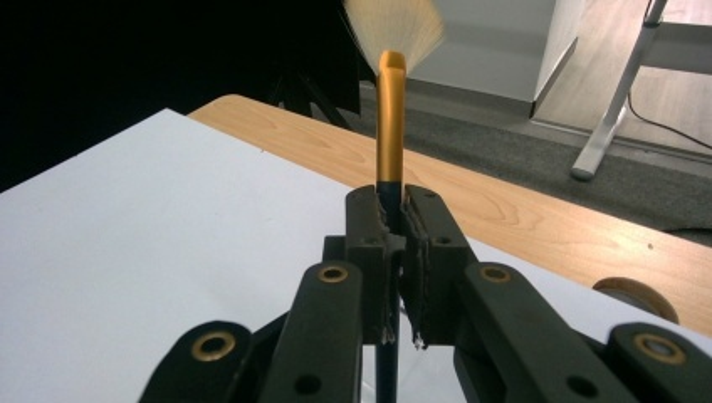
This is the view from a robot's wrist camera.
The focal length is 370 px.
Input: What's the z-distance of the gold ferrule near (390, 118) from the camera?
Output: about 9.7cm
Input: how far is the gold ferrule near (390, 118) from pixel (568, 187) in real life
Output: about 133.1cm
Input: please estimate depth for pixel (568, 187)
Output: about 122.4cm
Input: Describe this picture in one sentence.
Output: A black robotic gripper holds a fan-shaped brush with a gold metal section upright above a wooden table partly covered by a white sheet.
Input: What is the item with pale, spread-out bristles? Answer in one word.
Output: Brush
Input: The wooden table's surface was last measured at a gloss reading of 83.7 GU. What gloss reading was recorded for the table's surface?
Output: 83.7 GU
